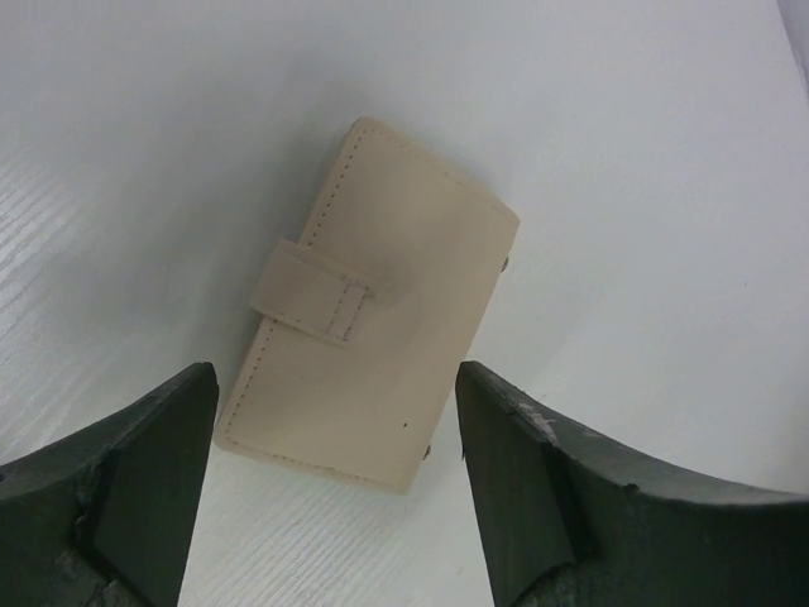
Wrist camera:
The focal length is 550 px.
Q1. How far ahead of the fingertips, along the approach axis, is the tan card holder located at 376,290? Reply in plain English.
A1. About 1.1 inches.

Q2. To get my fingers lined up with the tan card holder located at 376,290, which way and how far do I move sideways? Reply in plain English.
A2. About 0.5 inches to the right, I think.

